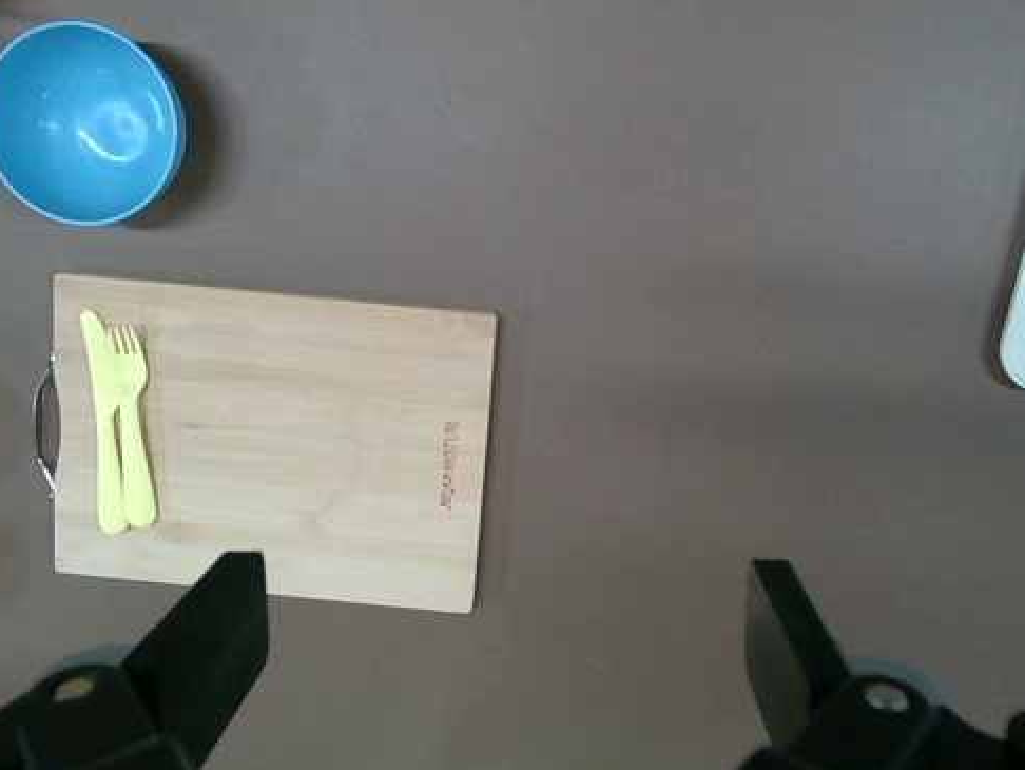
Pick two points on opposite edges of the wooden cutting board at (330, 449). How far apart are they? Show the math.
Actual size: about 32.2 cm
Edge pixels: (62, 425), (485, 463)
Size in pixels = sqrt((485 - 62)^2 + (463 - 425)^2) = 425 px
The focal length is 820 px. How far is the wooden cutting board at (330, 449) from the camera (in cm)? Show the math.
Distance from the camera = focal length * actual size / size in pixels = 820 * 32.2 / 425 = 62.1 cm
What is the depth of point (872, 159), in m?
0.598
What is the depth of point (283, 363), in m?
0.607
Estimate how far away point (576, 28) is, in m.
0.584
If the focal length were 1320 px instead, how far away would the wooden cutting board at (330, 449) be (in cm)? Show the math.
Distance from the camera = focal length * actual size / size in pixels = 1320 * 32.2 / 425 = 100.0 cm
